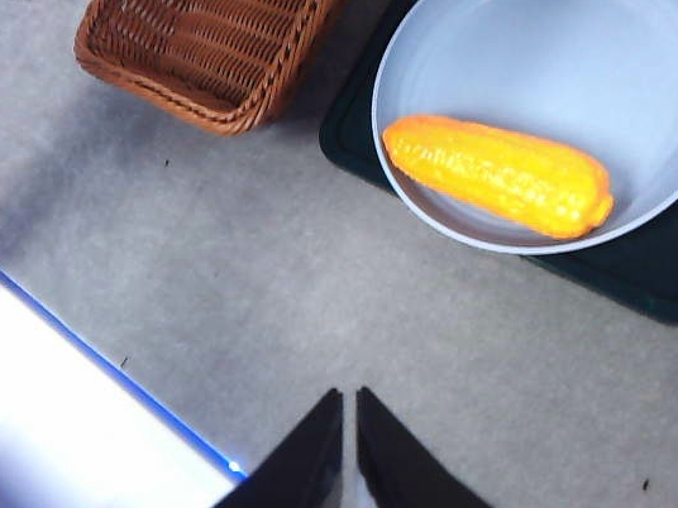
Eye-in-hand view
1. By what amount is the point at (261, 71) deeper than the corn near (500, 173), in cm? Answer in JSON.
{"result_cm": 12.6}
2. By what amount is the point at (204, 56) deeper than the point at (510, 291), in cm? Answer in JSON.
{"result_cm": 12.0}
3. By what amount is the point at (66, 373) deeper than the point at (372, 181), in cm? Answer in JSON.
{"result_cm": 5.9}
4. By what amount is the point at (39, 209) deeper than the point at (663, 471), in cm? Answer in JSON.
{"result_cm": 21.5}
